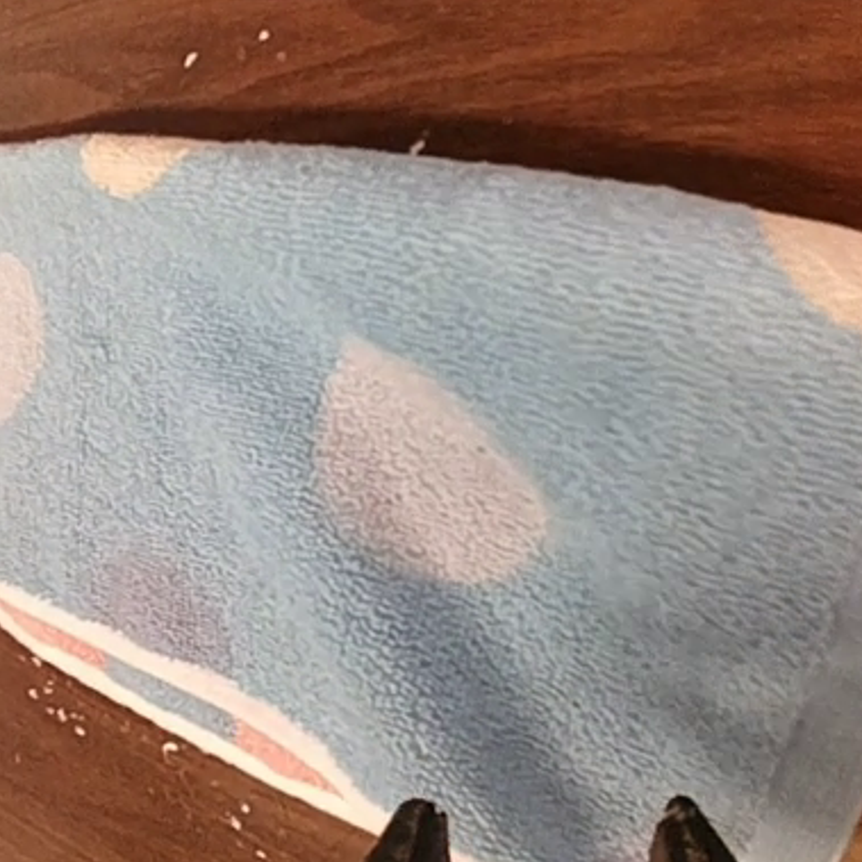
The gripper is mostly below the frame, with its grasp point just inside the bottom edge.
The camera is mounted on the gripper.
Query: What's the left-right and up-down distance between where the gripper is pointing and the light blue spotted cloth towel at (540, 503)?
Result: I'd say 0 centimetres to the left and 3 centimetres up.
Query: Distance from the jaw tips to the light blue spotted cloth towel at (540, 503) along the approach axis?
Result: The light blue spotted cloth towel at (540, 503) is 3 centimetres ahead.
